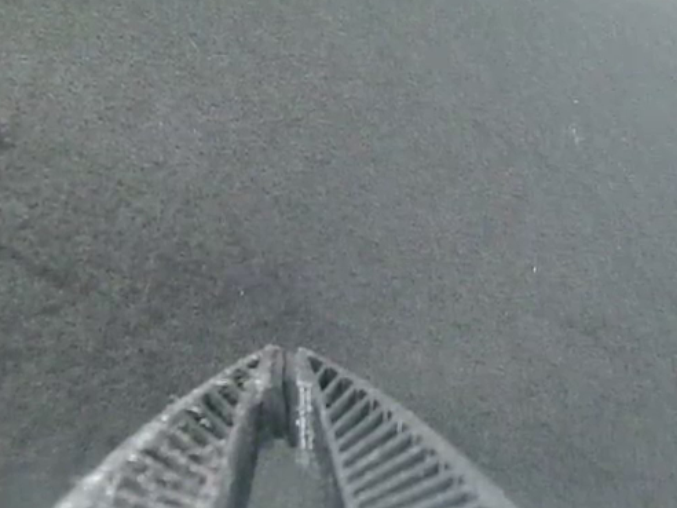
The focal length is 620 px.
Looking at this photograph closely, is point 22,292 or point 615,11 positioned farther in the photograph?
point 615,11

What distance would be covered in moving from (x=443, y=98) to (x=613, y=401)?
130 millimetres

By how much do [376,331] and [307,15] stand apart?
143 millimetres

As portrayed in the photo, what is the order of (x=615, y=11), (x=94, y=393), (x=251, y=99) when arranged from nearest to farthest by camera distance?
(x=94, y=393) → (x=251, y=99) → (x=615, y=11)

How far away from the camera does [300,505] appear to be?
167 millimetres

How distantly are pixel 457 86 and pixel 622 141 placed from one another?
2.88 inches

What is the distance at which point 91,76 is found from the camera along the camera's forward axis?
0.727ft

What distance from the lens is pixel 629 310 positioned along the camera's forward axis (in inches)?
8.72

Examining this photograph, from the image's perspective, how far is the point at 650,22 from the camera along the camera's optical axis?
1.034 ft

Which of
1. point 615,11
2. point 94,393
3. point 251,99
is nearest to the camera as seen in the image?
point 94,393

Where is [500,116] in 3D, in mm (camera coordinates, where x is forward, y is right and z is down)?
(256, 66, -56)

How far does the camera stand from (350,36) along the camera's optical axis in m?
0.261

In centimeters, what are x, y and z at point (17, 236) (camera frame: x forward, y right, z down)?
(18.6, -9.6, -0.5)

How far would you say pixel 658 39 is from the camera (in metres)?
0.310

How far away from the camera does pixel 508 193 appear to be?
23.6 centimetres

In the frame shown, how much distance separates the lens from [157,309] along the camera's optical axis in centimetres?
18.3

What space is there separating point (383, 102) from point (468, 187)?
48 millimetres

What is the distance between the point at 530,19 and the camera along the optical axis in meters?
0.294

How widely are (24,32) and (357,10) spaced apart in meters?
0.132

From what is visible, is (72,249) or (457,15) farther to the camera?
(457,15)

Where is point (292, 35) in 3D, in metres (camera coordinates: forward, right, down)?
(0.254, -0.019, -0.089)

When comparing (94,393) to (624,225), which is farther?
(624,225)

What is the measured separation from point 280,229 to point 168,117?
5.8cm
